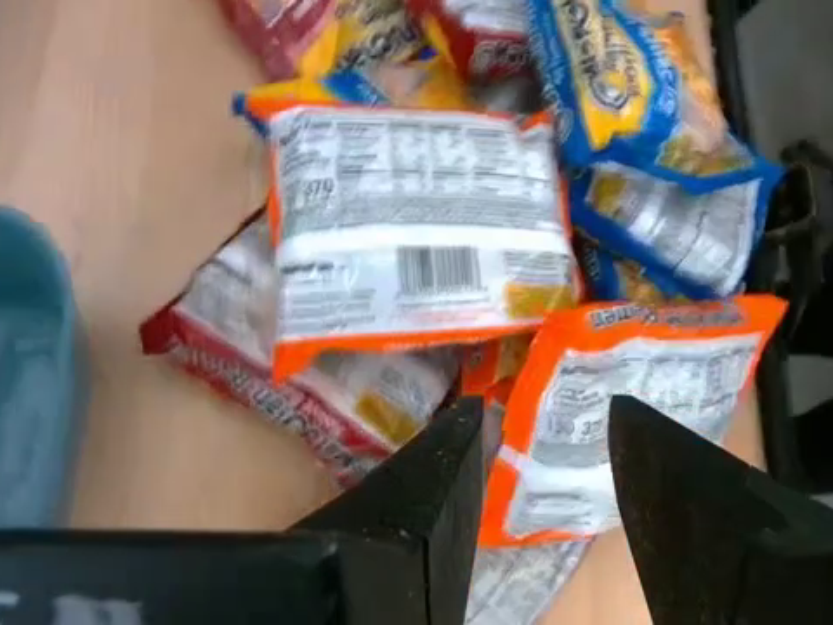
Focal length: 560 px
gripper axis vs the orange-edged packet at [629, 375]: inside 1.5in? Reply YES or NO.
NO
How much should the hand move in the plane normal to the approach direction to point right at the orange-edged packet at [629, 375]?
0.045m right, 0.045m down.
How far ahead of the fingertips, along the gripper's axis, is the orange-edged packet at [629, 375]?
Roughly 0.111m.
